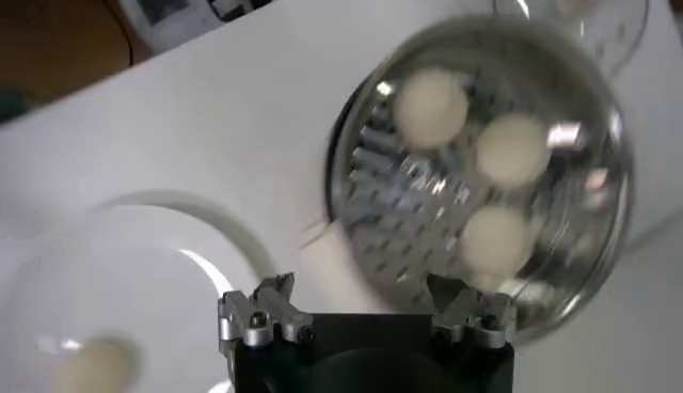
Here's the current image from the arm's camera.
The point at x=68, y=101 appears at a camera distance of 42.6 cm.
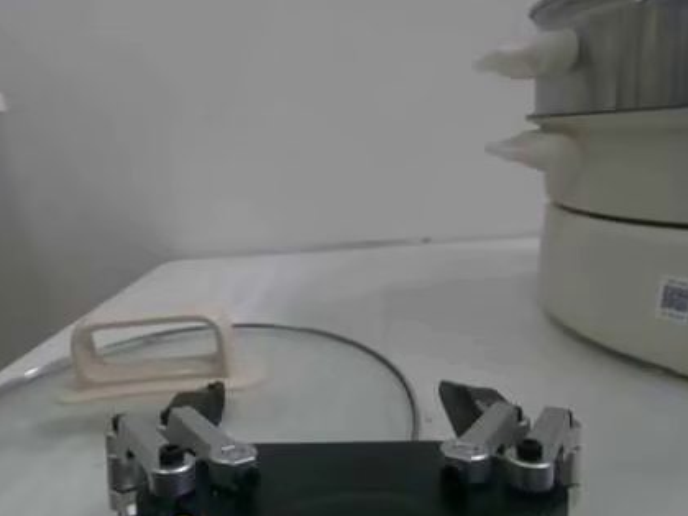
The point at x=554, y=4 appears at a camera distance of 33.5 cm.
